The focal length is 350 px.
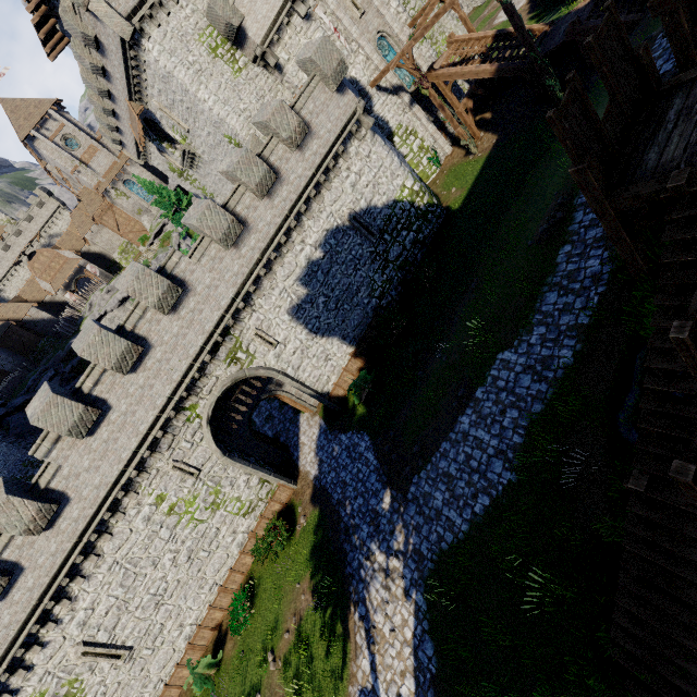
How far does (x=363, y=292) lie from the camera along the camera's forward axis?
2064 cm

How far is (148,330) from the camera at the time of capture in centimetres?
1516

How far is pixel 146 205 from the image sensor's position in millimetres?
48844

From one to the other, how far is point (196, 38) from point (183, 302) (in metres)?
18.3

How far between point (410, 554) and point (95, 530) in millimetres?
13680

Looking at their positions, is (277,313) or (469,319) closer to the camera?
(469,319)

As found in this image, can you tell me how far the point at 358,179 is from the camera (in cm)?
1975

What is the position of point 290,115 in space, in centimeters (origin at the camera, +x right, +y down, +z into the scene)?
(-277, -1107, 1659)

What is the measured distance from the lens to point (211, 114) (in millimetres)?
23453

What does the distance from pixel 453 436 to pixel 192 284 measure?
12.9 m

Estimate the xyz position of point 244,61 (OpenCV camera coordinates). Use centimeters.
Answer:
(-690, -1903, 2311)

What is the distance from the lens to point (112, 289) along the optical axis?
1833 inches

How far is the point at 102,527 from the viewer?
51.1 feet

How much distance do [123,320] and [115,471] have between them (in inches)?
257

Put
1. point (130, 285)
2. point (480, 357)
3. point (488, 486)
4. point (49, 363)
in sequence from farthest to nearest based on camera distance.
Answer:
point (49, 363), point (130, 285), point (480, 357), point (488, 486)

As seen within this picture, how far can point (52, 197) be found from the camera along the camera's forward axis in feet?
195

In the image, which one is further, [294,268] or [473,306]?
[294,268]

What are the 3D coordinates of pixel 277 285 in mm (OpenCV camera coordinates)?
(-3720, -3265, 18172)

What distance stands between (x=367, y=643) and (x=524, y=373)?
10.4 m

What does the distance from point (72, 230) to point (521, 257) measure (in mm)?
64607

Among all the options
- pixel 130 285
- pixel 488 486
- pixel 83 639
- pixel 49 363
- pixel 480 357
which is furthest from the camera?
pixel 49 363

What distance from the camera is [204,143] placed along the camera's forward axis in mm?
27500

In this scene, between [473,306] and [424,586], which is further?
[473,306]
